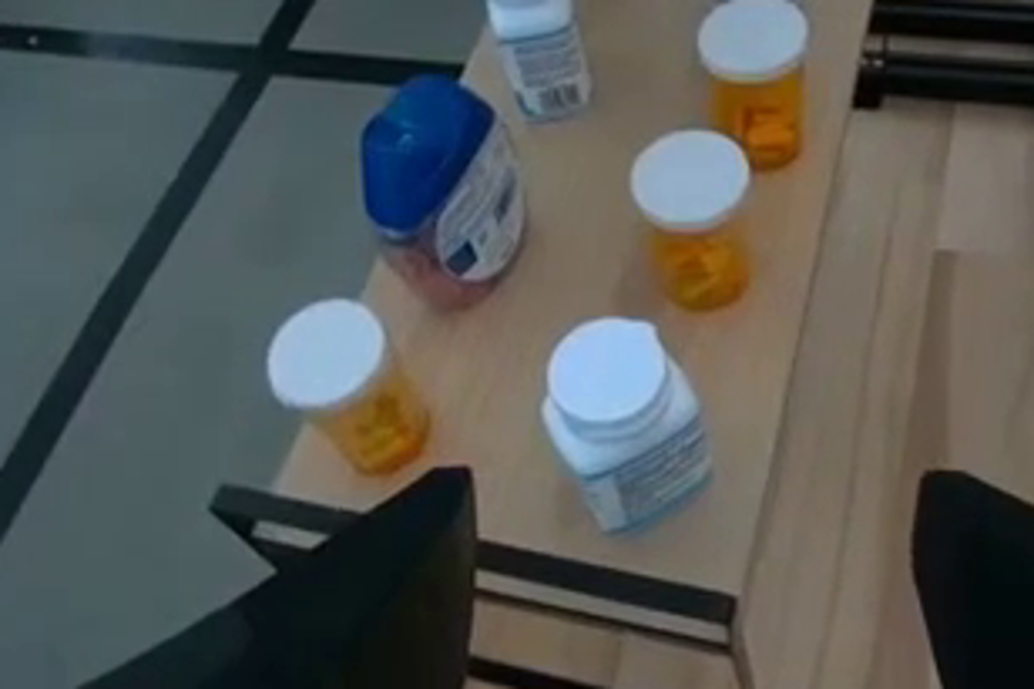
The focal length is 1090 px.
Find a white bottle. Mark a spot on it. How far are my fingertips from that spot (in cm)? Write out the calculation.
Where the fingertips would meet: at (715, 530), depth ~ 11.0 cm
White bottle: at (619, 411), depth ~ 34.3 cm
Forward = object depth - fingertip depth = 34.3 - 11.0 = 23.3 cm
Right of the fingertips ~ -0.9 cm
Down from the fingertips ~ 0.3 cm
Total distance = sqrt(forward**2 + right**2 + down**2) = sqrt(23.3**2 + (-0.9)**2 + 0.3**2) = 23.3 cm
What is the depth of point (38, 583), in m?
1.578
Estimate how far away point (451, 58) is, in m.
2.035
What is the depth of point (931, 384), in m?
0.585
